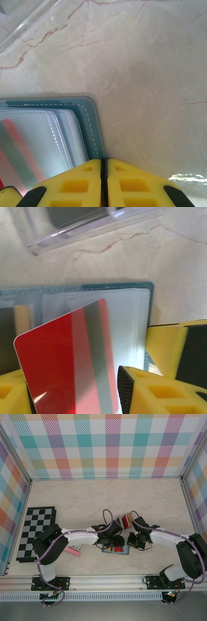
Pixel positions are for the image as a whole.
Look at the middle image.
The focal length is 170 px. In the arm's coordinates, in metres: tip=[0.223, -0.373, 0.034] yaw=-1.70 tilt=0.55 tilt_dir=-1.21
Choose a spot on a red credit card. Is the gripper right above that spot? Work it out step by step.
Red credit card: pixel (55, 366)
Where the gripper would land: (80, 375)
Offset right in the image ~ -0.016 m
Offset up in the image ~ 0.013 m
Image right, in the arm's axes = (cos(yaw), sin(yaw)) = (cos(-1.70), sin(-1.70)) = (-0.129, -0.992)
Image up, in the arm's axes = (-sin(yaw), cos(yaw)) = (0.992, -0.129)
Move = offset right * image right + offset up * image up = -0.016 * (-0.129, -0.992) + 0.013 * (0.992, -0.129) = (0.015, 0.014) m
Goal = tip + move = (0.223, -0.373) + (0.015, 0.014) = (0.238, -0.359) m
Distance to move = sqrt(0.015**2 + 0.014**2) = 0.021 m
Lined up (within 0.02 m)? 0.021 >= 0.02, so no
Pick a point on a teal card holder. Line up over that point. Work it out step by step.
Teal card holder: pixel (116, 287)
Where the gripper would land: (80, 375)
Offset right in the image ~ 0.033 m
Offset up in the image ~ 0.046 m
Image right, in the arm's axes = (cos(yaw), sin(yaw)) = (cos(-1.70), sin(-1.70)) = (-0.129, -0.992)
Image up, in the arm's axes = (-sin(yaw), cos(yaw)) = (0.992, -0.129)
Move = offset right * image right + offset up * image up = 0.033 * (-0.129, -0.992) + 0.046 * (0.992, -0.129) = (0.041, -0.039) m
Goal = tip + move = (0.223, -0.373) + (0.041, -0.039) = (0.264, -0.412) m
Distance to move = sqrt(0.041**2 + (-0.039)**2) = 0.057 m
Lined up to begin with (within 0.02 m)? 0.057 >= 0.02, so no
